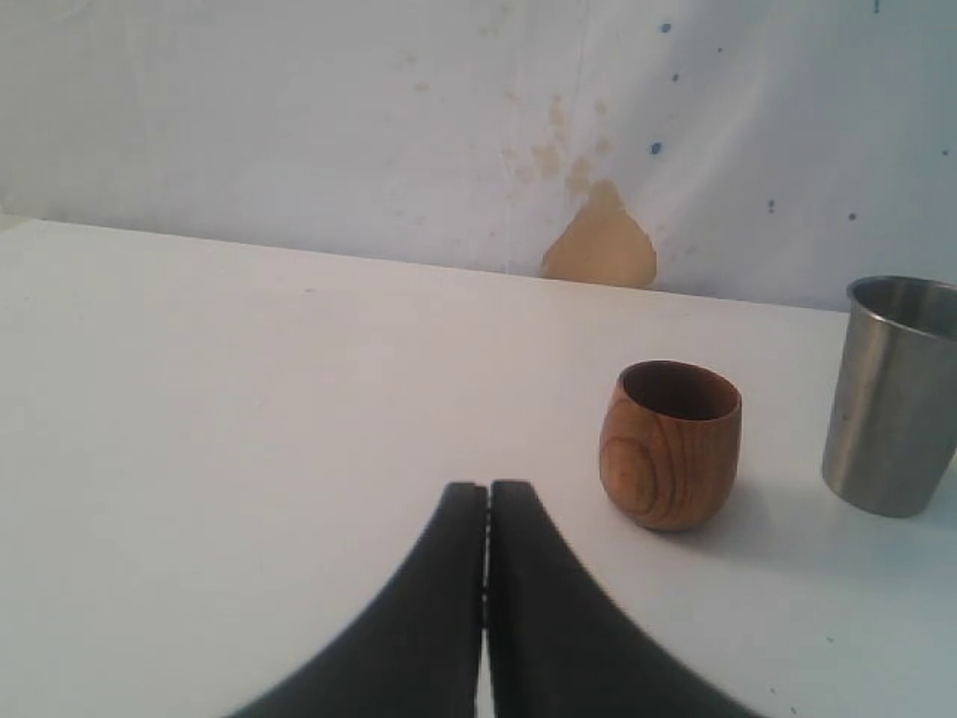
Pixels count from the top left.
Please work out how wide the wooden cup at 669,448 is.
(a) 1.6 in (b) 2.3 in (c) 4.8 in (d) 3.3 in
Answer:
(b)
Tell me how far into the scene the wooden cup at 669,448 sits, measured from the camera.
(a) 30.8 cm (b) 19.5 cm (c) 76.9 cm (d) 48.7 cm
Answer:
(a)
